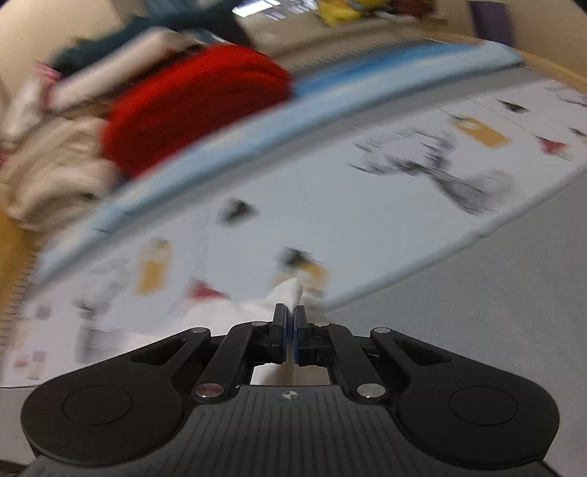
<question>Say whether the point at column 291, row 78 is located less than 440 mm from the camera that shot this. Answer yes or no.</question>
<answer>no</answer>
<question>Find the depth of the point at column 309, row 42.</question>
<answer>Approximately 97.9 cm.</answer>
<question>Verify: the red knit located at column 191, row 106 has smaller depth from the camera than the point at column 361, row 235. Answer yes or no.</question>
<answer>no</answer>
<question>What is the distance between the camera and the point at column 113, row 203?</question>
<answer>I'd say 68.1 cm.</answer>
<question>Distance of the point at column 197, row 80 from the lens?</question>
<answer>The point at column 197, row 80 sits about 58.3 cm away.</answer>
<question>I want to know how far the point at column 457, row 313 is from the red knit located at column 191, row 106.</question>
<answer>Roughly 73.9 cm.</answer>
